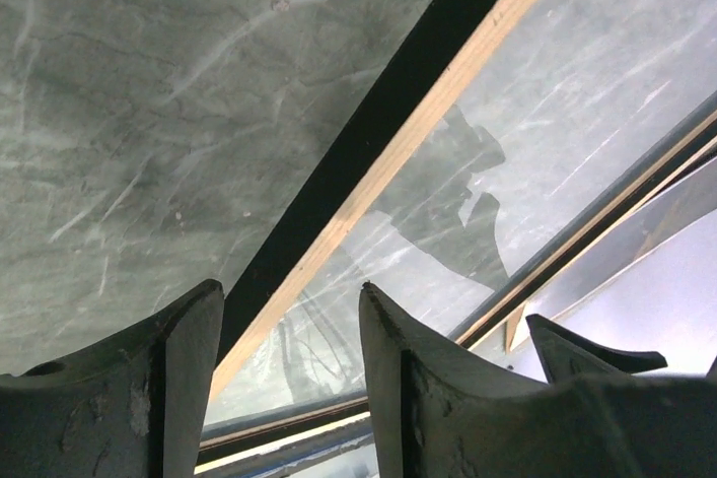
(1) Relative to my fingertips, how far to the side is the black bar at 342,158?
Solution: right by 1.8 centimetres
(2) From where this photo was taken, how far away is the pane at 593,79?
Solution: 21.8 centimetres
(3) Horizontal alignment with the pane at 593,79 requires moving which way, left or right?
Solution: right
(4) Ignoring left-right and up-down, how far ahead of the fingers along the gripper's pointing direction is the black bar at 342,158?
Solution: 4.1 centimetres
